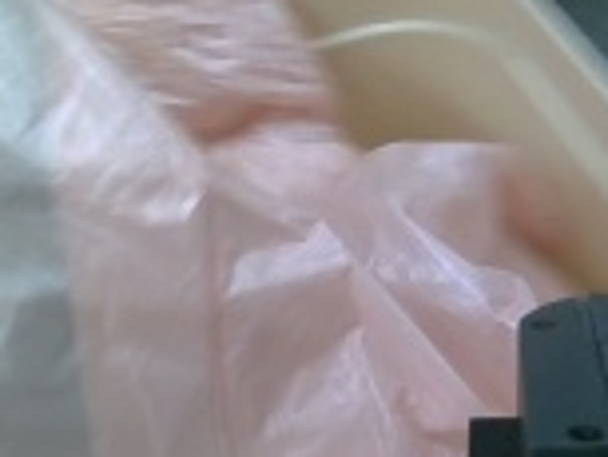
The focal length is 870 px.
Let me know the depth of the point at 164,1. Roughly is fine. about 9 inches
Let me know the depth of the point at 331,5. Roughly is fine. about 9 inches
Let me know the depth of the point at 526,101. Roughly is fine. about 9 inches
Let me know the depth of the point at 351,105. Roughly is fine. about 10 inches
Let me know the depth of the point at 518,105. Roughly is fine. about 9 inches
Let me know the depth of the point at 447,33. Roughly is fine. about 9 inches
